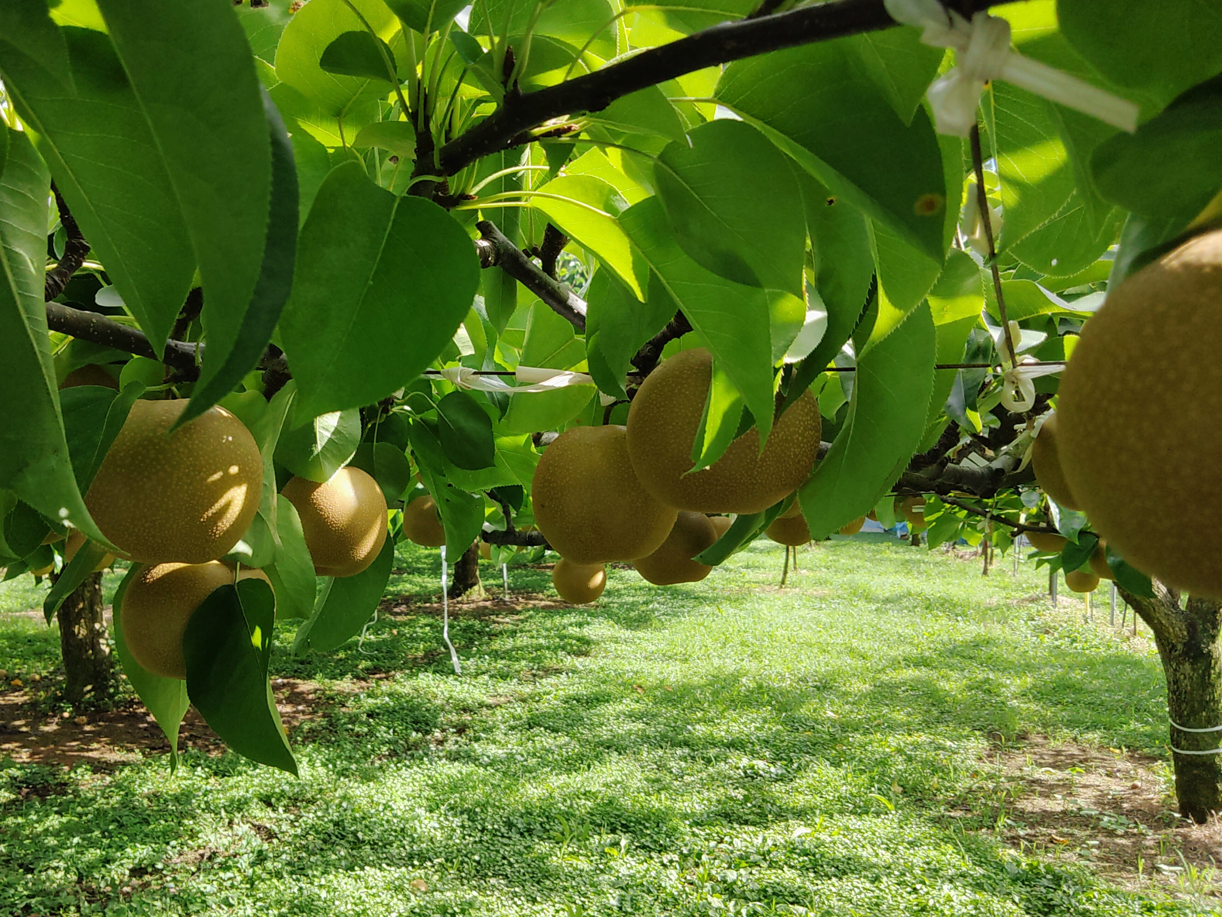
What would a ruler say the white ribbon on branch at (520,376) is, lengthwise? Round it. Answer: I'd guess 12 cm.
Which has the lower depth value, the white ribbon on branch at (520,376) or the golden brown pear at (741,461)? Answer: The golden brown pear is closer to the camera.
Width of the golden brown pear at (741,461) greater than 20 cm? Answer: No
